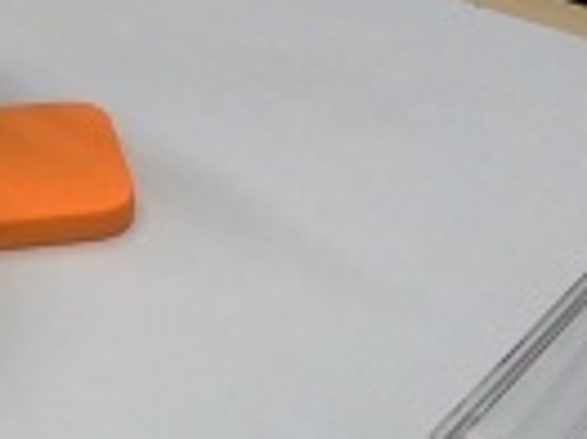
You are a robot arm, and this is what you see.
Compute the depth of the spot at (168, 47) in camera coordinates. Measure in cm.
42.7
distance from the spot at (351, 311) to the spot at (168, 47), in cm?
18.9
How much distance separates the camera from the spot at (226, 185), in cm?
33.6
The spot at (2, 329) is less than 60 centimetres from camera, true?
Yes
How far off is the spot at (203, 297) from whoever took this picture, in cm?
28.4
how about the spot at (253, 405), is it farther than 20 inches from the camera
No
